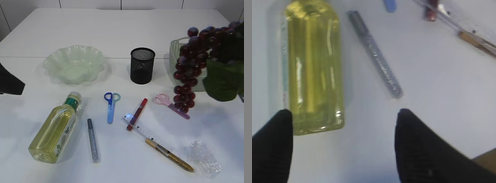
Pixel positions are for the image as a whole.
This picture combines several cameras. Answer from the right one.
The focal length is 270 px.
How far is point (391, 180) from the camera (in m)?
0.34
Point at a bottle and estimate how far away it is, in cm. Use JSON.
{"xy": [311, 61], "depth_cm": 27.5}
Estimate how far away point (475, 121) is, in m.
0.39
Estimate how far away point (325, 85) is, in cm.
27.6
